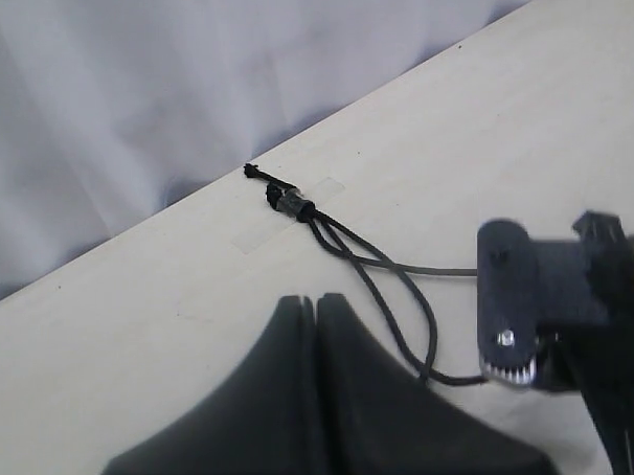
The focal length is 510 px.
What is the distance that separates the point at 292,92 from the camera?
2.152 ft

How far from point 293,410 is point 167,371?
41.7cm

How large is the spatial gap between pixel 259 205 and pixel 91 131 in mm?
192

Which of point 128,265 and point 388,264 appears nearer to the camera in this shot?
point 388,264

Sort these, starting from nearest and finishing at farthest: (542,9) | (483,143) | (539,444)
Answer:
(539,444)
(483,143)
(542,9)

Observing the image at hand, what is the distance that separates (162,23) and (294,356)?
0.496 m

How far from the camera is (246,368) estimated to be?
84mm

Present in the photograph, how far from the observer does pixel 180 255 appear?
55.5 centimetres

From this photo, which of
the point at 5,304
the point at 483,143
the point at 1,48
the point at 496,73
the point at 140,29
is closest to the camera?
the point at 1,48

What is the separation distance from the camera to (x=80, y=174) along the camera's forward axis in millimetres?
529

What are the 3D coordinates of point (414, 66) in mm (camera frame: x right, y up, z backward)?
(147, 257, -771)

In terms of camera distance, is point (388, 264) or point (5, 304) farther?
point (5, 304)

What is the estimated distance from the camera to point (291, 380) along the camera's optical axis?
0.080 metres

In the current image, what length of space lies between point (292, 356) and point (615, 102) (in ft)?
2.235

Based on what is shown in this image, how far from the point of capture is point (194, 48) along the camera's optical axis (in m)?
0.536

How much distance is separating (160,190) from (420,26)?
1.420 feet

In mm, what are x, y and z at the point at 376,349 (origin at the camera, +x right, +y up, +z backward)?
(10, -19, -90)

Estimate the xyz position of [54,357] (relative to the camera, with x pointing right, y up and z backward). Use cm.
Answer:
(-24.4, -11.1, -48.5)

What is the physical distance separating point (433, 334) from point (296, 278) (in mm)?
143

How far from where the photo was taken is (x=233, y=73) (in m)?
0.585

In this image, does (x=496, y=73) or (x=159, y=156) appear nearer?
(x=159, y=156)

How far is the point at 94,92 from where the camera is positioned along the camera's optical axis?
0.496 metres

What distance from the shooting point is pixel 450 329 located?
445 millimetres
